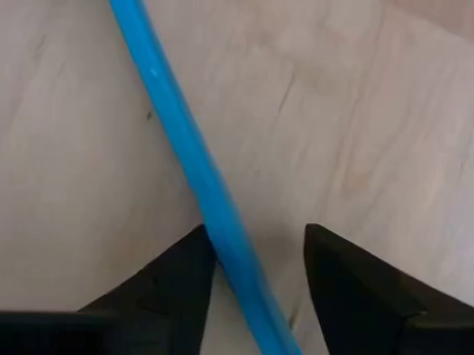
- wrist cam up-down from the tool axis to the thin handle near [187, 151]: up: 2.9 cm
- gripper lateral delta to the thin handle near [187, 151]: left: 1.7 cm
